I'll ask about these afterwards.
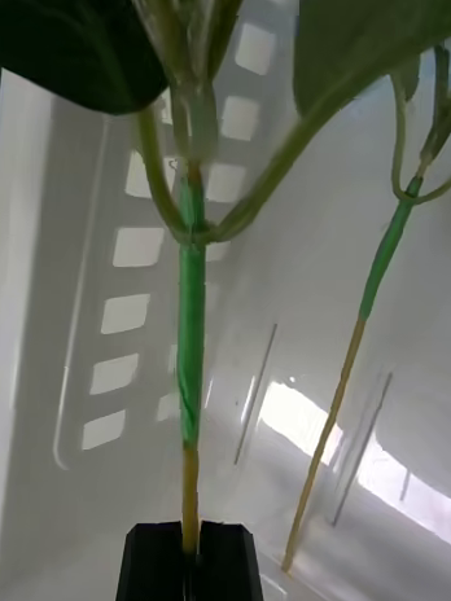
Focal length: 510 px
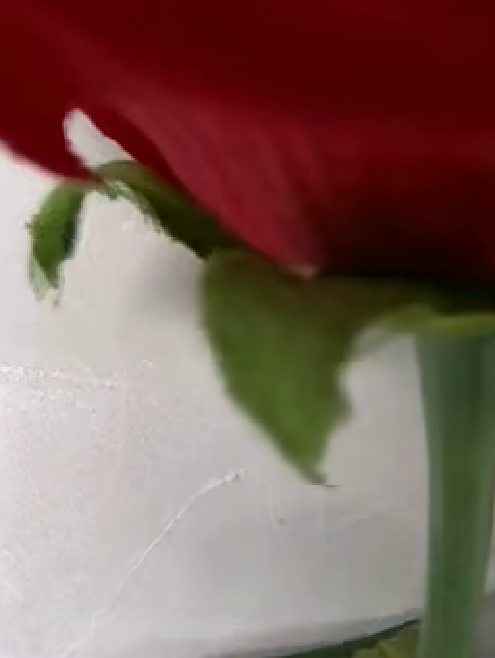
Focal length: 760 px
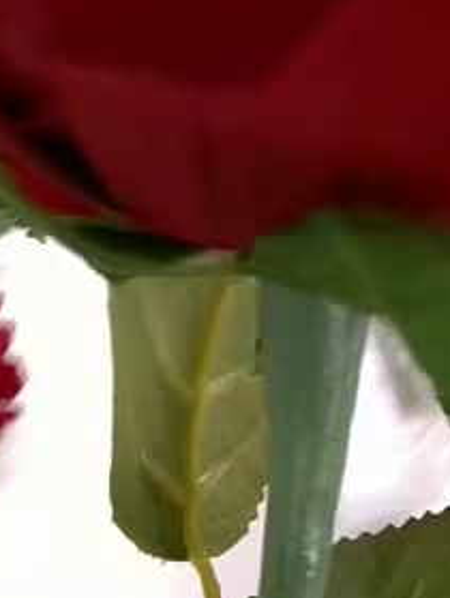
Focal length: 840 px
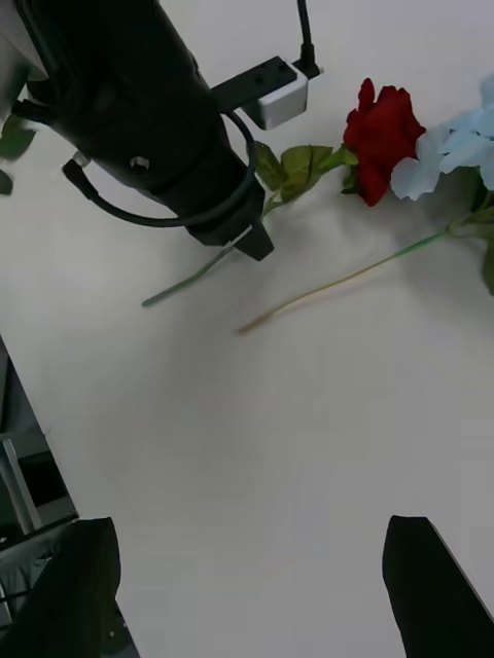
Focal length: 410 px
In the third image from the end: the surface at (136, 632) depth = 107 mm
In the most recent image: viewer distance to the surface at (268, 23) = 468 mm
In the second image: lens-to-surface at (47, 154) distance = 90 mm
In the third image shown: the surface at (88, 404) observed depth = 515 mm
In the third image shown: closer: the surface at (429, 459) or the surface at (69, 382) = the surface at (69, 382)
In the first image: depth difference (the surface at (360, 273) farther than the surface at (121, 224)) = 26 mm
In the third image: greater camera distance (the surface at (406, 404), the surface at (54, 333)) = the surface at (406, 404)
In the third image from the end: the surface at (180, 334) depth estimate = 96 mm
